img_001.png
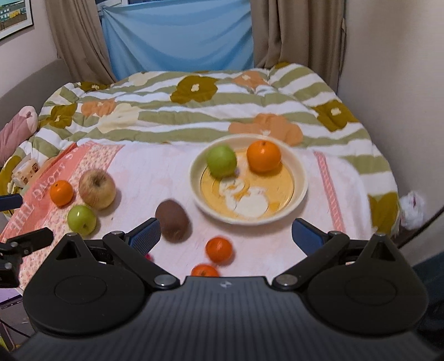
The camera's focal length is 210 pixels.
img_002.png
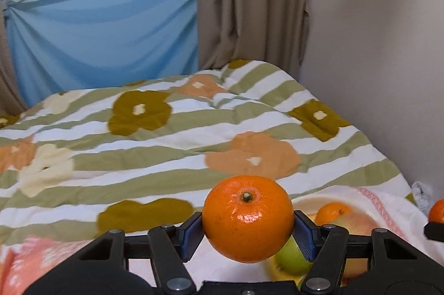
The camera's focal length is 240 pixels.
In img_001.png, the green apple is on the left.
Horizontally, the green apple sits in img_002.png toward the right.
